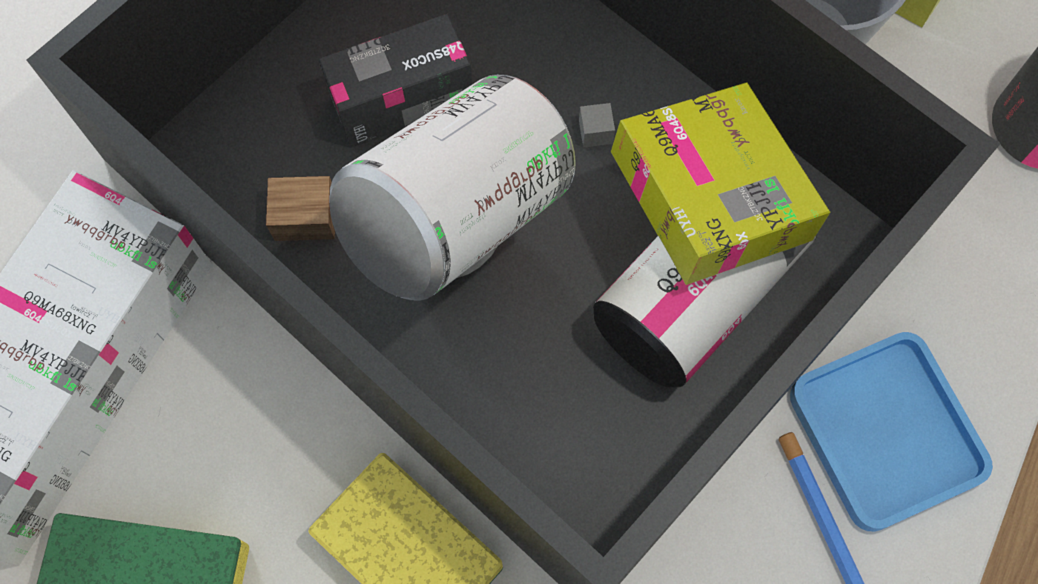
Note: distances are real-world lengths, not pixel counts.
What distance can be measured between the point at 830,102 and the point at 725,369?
0.525ft

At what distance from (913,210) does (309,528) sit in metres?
0.35

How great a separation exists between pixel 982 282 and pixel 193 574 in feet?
1.56

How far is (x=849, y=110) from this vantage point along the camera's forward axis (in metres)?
0.65

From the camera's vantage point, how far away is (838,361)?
673 mm

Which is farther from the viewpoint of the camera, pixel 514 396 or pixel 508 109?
pixel 514 396

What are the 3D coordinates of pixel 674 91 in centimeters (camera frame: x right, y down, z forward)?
(9.7, -12.5, 74.1)

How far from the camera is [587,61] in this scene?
0.75 m

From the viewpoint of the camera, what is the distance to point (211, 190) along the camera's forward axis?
0.72 meters

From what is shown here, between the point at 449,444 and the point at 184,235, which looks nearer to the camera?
the point at 449,444

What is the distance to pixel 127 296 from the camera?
2.084ft

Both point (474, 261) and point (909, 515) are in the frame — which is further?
point (909, 515)

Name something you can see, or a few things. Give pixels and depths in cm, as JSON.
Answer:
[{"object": "tray", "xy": [890, 431], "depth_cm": 66.9}, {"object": "block", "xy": [299, 208], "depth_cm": 69.0}]

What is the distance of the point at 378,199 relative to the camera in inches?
21.60

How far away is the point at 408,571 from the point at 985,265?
380mm

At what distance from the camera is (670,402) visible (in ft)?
2.22

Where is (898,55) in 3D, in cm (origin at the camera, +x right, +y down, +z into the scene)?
(23.9, -14.9, 75.1)

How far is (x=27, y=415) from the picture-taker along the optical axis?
0.61 meters
